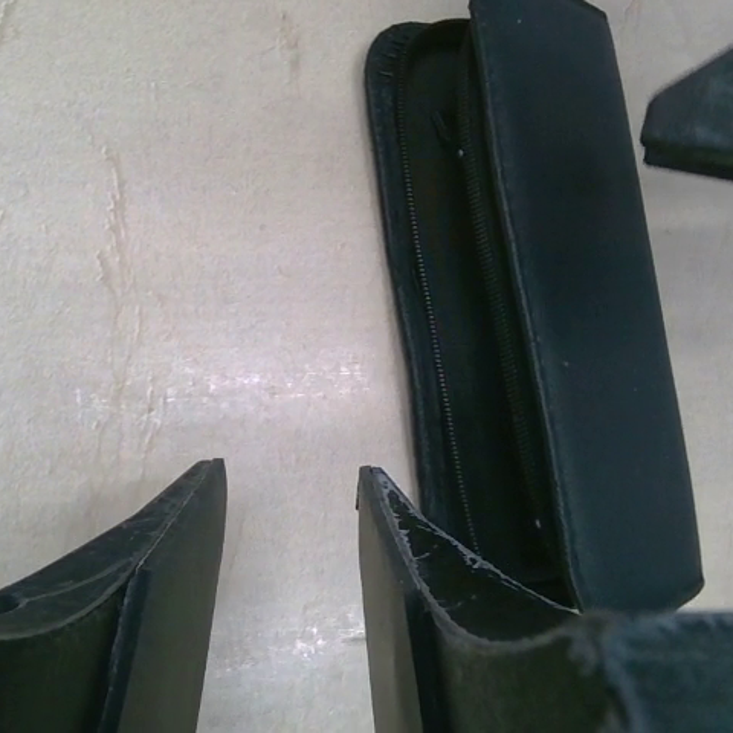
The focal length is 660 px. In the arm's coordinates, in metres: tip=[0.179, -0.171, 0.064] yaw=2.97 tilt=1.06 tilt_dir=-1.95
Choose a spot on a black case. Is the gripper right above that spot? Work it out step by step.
Black case: at (555, 487)
Where the gripper would land: (233, 483)
Error right in the picture ≈ 0.100 m
Error up in the picture ≈ -0.001 m
Picture right, in the arm's axes = (cos(yaw), sin(yaw)) = (cos(2.97), sin(2.97)) = (-0.985, 0.171)
Picture up, in the arm's axes = (-sin(yaw), cos(yaw)) = (-0.171, -0.985)
Move = error right × picture right + error up × picture up = 0.100 × (-0.985, 0.171) + (-0.001) × (-0.171, -0.985) = (-0.098, 0.018) m
New position = tip + move = (0.179, -0.171) + (-0.098, 0.018) = (0.081, -0.153) m
Length of the move = √((-0.098)² + 0.018²) = 0.100 m
Lined up (within 0.02 m)? 0.100 ≥ 0.02, so no
